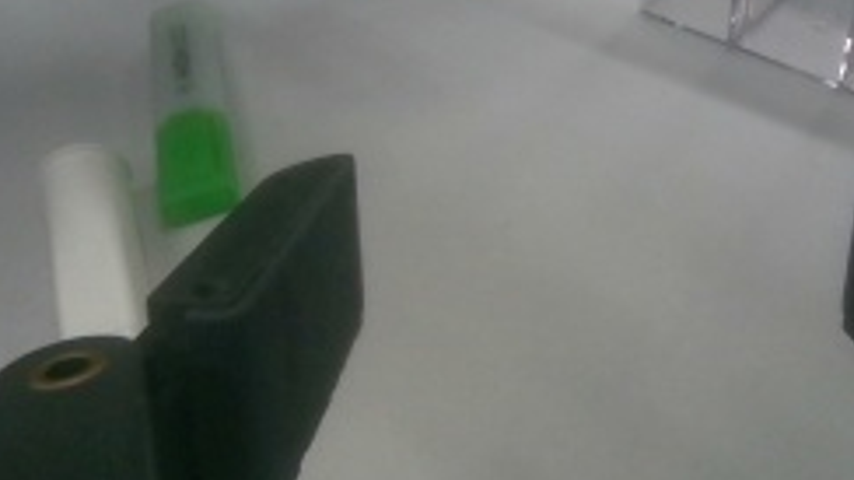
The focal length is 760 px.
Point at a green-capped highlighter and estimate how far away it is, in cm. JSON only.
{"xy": [197, 187], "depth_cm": 24.0}
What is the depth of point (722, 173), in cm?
23.9
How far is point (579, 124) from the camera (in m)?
0.26
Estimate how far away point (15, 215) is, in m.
0.26
